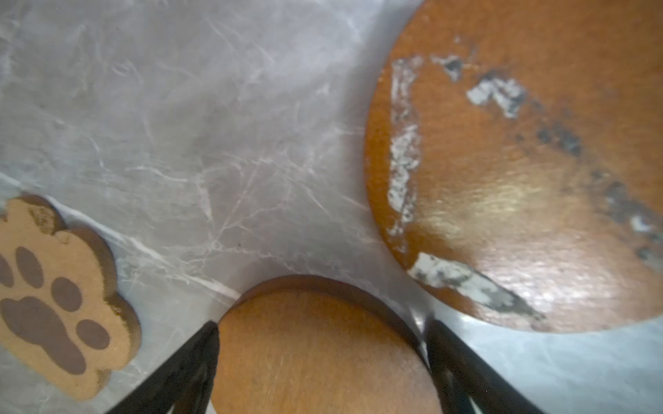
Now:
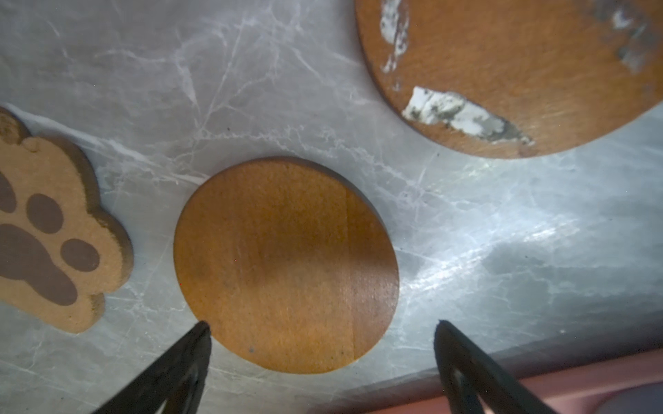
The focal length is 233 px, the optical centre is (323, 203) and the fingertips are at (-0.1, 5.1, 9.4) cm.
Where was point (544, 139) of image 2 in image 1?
[559, 320]
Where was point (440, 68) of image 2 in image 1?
[446, 240]
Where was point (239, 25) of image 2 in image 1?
[256, 161]
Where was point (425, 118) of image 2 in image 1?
[431, 281]
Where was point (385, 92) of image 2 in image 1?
[390, 252]
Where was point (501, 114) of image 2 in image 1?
[511, 290]
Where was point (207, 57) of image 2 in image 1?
[224, 183]
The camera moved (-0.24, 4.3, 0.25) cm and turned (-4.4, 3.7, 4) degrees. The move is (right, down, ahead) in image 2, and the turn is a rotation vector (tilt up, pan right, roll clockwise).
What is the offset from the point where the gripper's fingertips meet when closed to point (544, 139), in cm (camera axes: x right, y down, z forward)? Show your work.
Same point in image 1: (559, 320)
Lens distortion: small
With the camera's turn undone = (559, 320) rotated by (4.4, -3.7, -4) degrees = (530, 278)
Parallax in y = 278 - 139 = 139 px
Pixels from centre = 278 - 203 = 75 px
Depth = (focal length * move down - pixels from centre * move ahead) / parallax = (233 * 4.3 - 75 * 0.25) / 139 = (1001.9 - 18.75) / 139 = 983.15 / 139 = 7.1 cm
Right of the camera ~ 6.8 cm
Down from the camera ~ -1.8 cm
Offset = (right, down, depth) - fingertips = (6.8, -1.8, 7.1) - (-0.1, 5.1, 9.4) = (6.9, -6.9, -2.3) cm
Between the fingers? no
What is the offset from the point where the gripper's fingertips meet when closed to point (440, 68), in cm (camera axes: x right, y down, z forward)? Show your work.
Same point in image 1: (446, 240)
Lens distortion: small
With the camera's turn undone = (446, 240) rotated by (4.4, -3.7, -4) degrees = (428, 213)
Parallax in y = 213 - 68 = 145 px
Pixels from centre = 213 - 203 = 10 px
Depth = (focal length * move down - pixels from centre * move ahead) / parallax = (233 * 4.3 - 10 * 0.25) / 145 = (1001.9 - 2.5) / 145 = 999.4 / 145 = 6.9 cm
Right of the camera ~ 3.5 cm
Down from the camera ~ -3.7 cm
Offset = (right, down, depth) - fingertips = (3.5, -3.7, 6.9) - (-0.1, 5.1, 9.4) = (3.6, -8.8, -2.5) cm
Between the fingers? no
